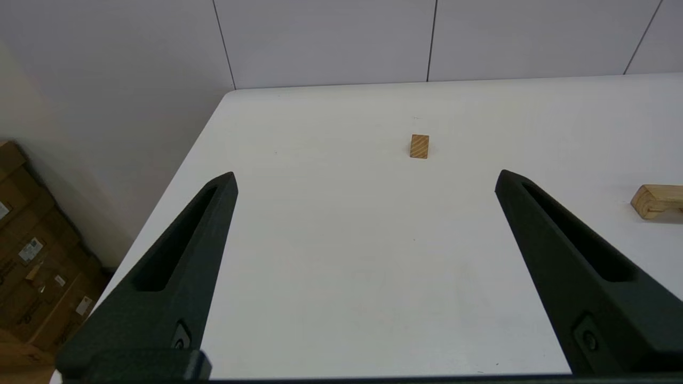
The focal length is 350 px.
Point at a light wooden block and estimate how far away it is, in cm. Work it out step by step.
Pixel: (655, 199)
Endpoints: (656, 184), (656, 215)
Apparent span = 215 − 184 = 31 px
Physical span ≈ 3.5 cm
Depth = focal length × physical span / apparent span = 350 × 3.5 / 31 = 39.5 cm
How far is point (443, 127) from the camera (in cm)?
56.9
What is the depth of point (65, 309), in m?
1.037
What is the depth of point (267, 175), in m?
0.486
